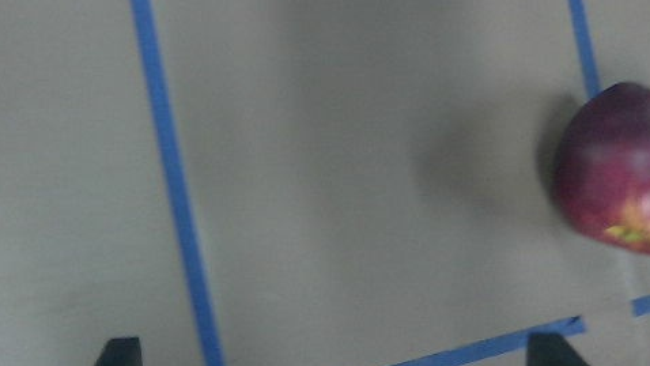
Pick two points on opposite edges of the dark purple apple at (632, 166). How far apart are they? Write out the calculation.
Real size ≈ 8.7 cm
Edge pixels: (632, 83), (632, 249)
Size in pixels = 249 - 83 = 166 px
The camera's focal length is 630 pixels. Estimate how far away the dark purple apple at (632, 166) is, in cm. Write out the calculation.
Depth = focal length * real size / size in pixels = 630 * 8.7 / 166 = 33.0 cm
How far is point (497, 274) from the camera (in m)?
0.35
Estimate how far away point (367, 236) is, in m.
0.34
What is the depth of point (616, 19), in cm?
37.2
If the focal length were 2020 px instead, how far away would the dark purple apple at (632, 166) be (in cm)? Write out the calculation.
Depth = focal length * real size / size in pixels = 2020 * 8.7 / 166 = 105.9 cm
